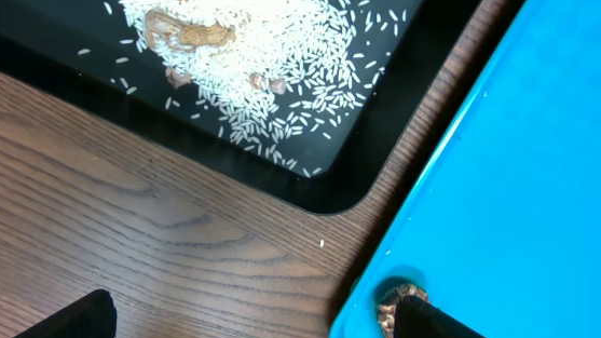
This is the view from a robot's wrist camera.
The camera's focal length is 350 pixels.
Operator: In gripper-forward terms, how far away is the black tray at (33, 26) from the tips, in cm? Roughly is fine. Say it as you would aloud.
Robot: Fourteen centimetres
Operator: How much do the fingers need to go left or right to get in line with the black tray at (33, 26), in cm? Roughly is fine. Say it as you would aloud.
Robot: Left by twelve centimetres
